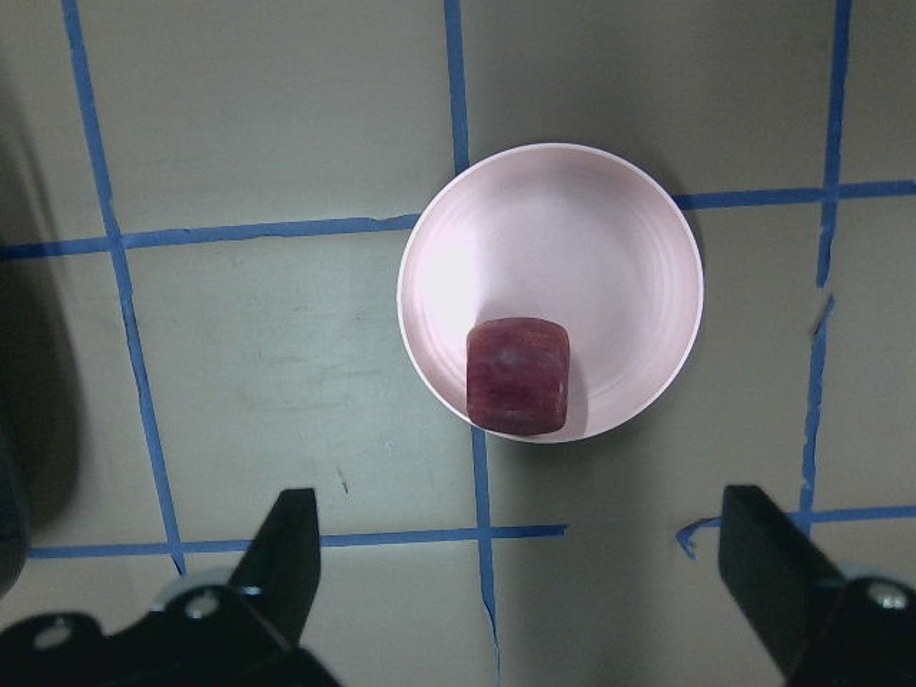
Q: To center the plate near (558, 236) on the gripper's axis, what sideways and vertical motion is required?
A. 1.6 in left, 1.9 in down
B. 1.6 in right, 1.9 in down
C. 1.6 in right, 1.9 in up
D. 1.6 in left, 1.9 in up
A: C
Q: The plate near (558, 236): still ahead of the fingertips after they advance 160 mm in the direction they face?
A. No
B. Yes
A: B
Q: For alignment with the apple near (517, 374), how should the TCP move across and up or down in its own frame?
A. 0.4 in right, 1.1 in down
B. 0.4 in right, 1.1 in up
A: A
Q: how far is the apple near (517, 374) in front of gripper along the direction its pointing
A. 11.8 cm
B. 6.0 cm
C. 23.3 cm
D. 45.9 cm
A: C
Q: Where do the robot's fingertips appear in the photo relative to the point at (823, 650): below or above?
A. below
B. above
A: B
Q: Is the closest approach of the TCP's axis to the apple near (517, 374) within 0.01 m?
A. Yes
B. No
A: B
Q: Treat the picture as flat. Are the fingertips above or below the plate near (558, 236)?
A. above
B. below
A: B
